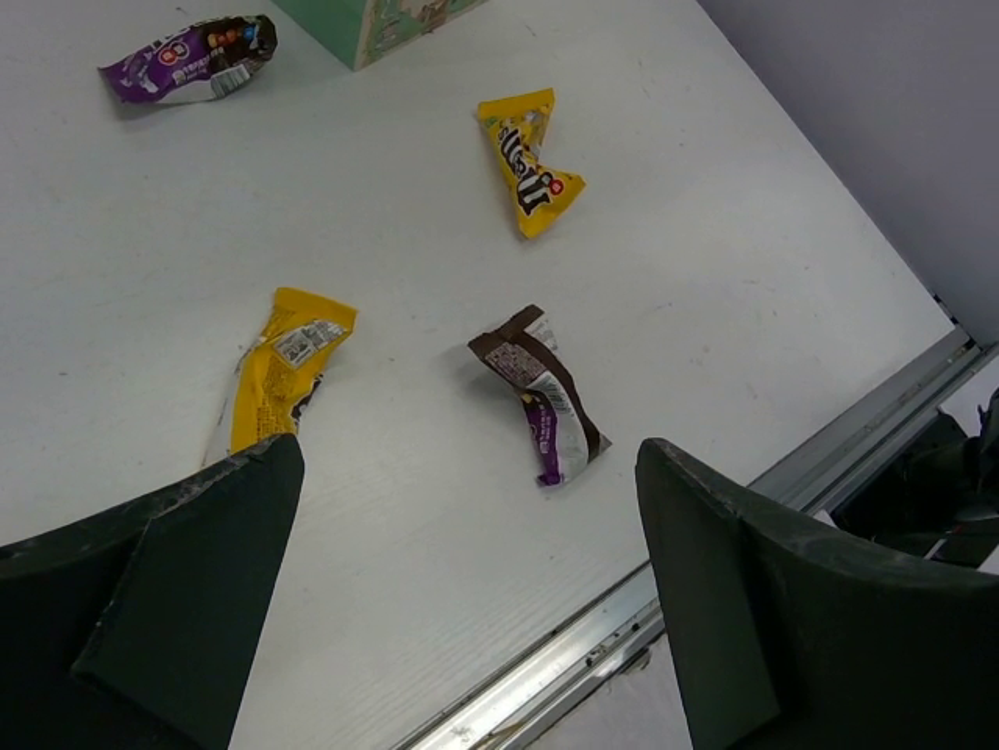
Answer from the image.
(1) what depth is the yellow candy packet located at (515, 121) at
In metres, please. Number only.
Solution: 0.500
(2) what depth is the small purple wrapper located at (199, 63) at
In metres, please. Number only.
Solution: 0.420
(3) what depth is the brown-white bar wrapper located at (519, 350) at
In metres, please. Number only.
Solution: 0.398
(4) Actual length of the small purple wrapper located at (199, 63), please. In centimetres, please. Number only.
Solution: 11.7
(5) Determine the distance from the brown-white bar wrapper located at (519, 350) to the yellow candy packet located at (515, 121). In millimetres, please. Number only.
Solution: 219
